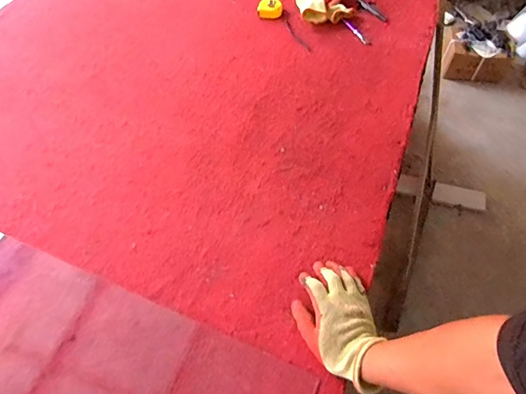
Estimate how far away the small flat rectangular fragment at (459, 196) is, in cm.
175.3
